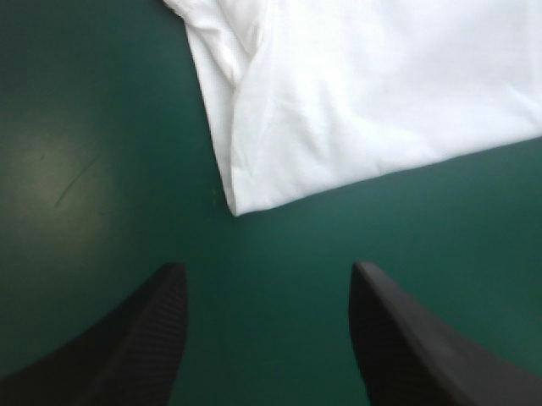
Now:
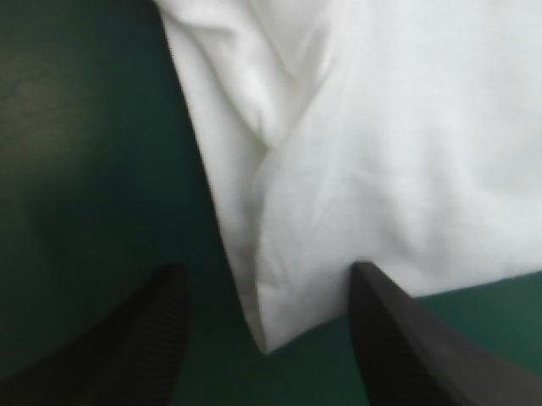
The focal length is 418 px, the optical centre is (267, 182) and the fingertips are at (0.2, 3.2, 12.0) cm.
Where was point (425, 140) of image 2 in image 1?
[319, 86]
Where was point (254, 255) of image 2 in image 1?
[229, 149]
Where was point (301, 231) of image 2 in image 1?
[254, 132]
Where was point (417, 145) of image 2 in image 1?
[314, 87]
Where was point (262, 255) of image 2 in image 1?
[233, 147]
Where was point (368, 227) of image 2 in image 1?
[294, 136]
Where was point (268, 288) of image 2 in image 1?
[237, 168]
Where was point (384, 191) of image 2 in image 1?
[300, 113]
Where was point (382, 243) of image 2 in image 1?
[303, 147]
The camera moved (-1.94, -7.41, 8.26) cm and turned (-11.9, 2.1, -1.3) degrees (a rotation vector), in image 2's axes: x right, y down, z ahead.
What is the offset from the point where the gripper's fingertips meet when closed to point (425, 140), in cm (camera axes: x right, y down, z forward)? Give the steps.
Match in image 1: (319, 86)
Lens distortion: small
Corrected for the turn = (319, 86) rotated by (11.9, -2.1, 1.3) degrees = (310, -10)
Shift in y = -10 - 140 = -150 px
Pixels from centre = -10 - 182 = -192 px
Depth = (focal length * move down - pixels from centre * move ahead) / shift = (418 * (-7.41) - (-192) * 8.26) / (-150) = (-3097.38 - (-1585.92)) / (-150) = -1511.46 / (-150) = 10.1 cm
Right of the camera = (x - centre x) * depth / focal length = (425 - 267) * 10.1 / 418 = 3.8 cm
Down from the camera = (y - centre y) * depth / focal length = (140 - 182) * 10.1 / 418 = -1.0 cm
From the fingertips = (right, down, depth) - fingertips = (3.8, -1.0, 10.1) - (0.2, 3.2, 12.0) = (3.6, -4.2, -1.9) cm
Between the fingers? no
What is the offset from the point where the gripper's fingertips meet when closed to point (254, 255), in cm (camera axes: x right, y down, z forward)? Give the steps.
Match in image 1: (229, 149)
Lens distortion: small
Corrected for the turn = (229, 149) rotated by (11.9, -2.1, 1.3) degrees = (213, 57)
Shift in y = 57 - 255 = -198 px
Pixels from centre = 57 - 182 = -125 px
Depth = (focal length * move down - pixels from centre * move ahead) / shift = (418 * (-7.41) - (-125) * 8.26) / (-198) = (-3097.38 - (-1032.5)) / (-198) = -2064.88 / (-198) = 10.4 cm
Right of the camera = (x - centre x) * depth / focal length = (254 - 267) * 10.4 / 418 = -0.3 cm
Down from the camera = (y - centre y) * depth / focal length = (255 - 182) * 10.4 / 418 = 1.8 cm
From the fingertips = (right, down, depth) - fingertips = (-0.3, 1.8, 10.4) - (0.2, 3.2, 12.0) = (-0.5, -1.4, -1.6) cm
Between the fingers? maybe
